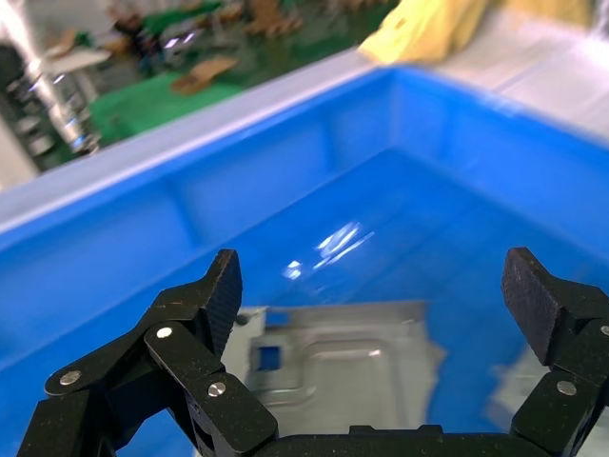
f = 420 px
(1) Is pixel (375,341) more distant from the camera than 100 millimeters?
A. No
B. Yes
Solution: B
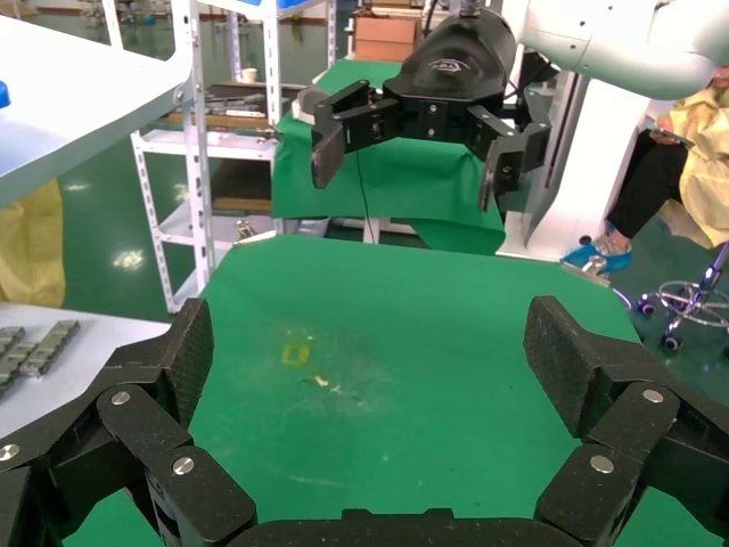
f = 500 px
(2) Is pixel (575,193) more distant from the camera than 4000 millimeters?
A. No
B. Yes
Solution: A
